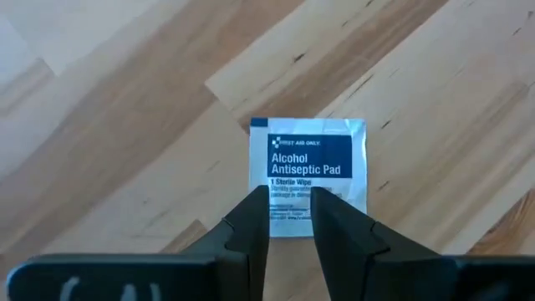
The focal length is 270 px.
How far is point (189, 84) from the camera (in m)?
0.12
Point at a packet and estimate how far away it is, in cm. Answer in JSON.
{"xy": [307, 151], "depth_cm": 12.0}
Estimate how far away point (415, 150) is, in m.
0.13
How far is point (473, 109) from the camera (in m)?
0.13
